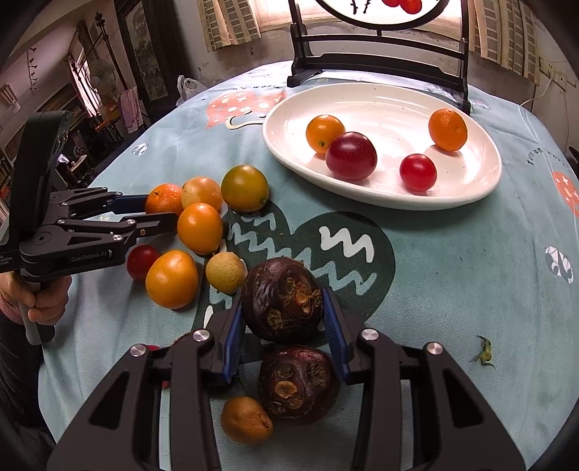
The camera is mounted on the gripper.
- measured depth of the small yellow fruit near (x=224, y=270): 131 millimeters
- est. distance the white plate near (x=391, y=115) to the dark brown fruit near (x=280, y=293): 272 millimeters
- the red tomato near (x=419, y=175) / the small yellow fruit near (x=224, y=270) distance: 150 millimeters
